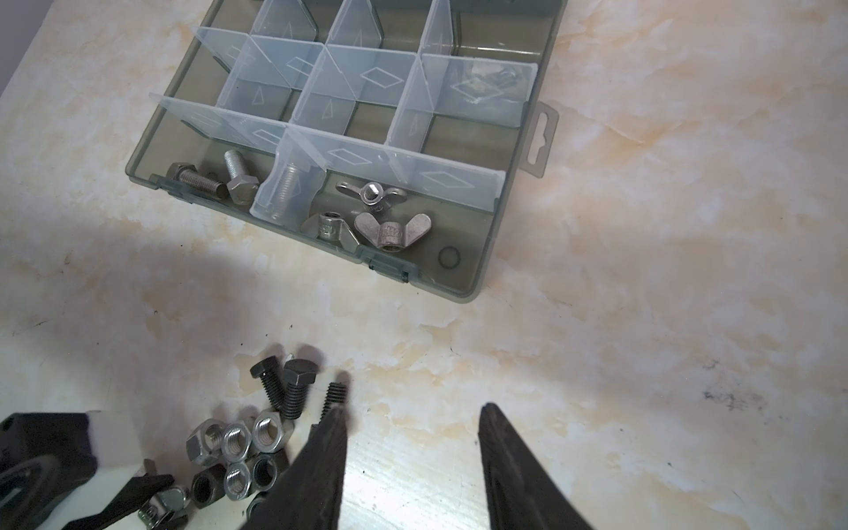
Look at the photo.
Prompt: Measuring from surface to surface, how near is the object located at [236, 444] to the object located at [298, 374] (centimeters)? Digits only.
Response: 2.9

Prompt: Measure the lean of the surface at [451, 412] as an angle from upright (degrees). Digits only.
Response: 90

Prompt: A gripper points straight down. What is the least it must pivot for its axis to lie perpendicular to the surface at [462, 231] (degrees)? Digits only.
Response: 2

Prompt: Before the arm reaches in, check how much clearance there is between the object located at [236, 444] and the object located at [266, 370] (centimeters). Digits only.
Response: 2.1

